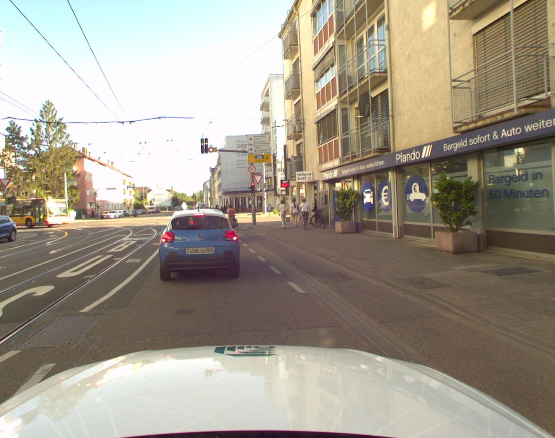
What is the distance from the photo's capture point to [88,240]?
703 inches

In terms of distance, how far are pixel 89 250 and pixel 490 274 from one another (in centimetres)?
1280

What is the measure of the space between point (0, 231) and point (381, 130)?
19328 mm

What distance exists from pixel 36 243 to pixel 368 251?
1565cm

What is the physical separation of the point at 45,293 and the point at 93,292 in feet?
2.84

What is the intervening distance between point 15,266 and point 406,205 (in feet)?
40.8

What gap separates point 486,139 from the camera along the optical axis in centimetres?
868

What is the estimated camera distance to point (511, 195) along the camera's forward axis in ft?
29.2

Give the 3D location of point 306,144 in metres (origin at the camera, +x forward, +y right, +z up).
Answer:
(23.26, 1.69, 4.61)

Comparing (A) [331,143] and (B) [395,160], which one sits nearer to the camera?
(B) [395,160]

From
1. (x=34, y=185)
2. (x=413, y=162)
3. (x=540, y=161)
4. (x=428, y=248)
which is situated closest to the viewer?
(x=540, y=161)

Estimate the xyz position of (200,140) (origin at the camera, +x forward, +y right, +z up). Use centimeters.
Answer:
(2655, -573, 568)

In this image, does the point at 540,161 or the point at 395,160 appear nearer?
the point at 540,161

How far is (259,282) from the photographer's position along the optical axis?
7.39 meters

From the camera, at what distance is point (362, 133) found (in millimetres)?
16091

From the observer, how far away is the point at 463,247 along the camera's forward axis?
31.1 ft

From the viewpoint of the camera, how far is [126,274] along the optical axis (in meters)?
8.36

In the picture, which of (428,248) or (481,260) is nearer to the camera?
(481,260)

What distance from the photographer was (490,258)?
8653mm

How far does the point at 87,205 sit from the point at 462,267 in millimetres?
73815

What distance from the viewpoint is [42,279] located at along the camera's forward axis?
26.0 ft

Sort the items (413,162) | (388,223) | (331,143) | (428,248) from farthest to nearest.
(331,143) → (388,223) → (413,162) → (428,248)

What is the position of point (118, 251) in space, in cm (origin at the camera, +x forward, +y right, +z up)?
(1282, -573, -113)
